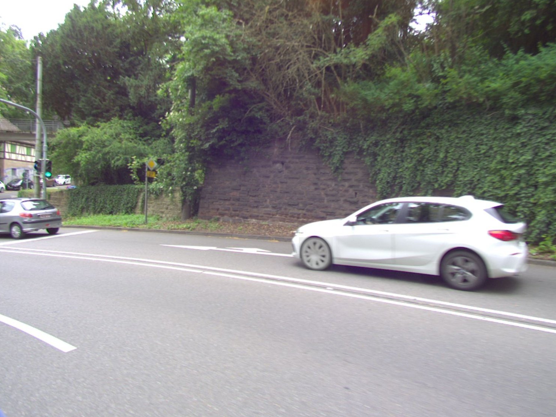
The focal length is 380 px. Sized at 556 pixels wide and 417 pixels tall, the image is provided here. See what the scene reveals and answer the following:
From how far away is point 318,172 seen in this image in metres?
13.1

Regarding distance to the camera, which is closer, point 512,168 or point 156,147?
point 512,168

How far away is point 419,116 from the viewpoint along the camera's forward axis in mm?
10878

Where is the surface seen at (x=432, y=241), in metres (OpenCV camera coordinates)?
(2.50, 0.52, 6.15)

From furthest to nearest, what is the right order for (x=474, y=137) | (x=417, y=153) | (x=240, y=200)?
(x=240, y=200)
(x=417, y=153)
(x=474, y=137)

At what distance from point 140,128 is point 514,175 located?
19176 mm

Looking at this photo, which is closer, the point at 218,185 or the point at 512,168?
the point at 512,168

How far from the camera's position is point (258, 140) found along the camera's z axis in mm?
14488

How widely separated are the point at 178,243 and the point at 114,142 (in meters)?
10.8

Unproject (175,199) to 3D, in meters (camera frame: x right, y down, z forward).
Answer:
(-4.72, -0.41, 17.20)

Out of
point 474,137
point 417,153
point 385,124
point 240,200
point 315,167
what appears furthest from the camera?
point 240,200

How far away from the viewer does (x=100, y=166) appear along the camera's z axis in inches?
730

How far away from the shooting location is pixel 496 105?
9854 mm

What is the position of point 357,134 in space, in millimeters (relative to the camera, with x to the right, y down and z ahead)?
(2576, -2344, 12194)

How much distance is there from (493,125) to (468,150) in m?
0.82

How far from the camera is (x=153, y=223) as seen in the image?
15649 mm

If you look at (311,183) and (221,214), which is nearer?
(311,183)

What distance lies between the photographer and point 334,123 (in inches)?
517

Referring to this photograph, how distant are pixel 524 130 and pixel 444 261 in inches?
206

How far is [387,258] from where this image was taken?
6637 millimetres

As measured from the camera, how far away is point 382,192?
453 inches

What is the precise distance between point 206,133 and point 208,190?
2.26 m

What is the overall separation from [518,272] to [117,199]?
18.0 meters
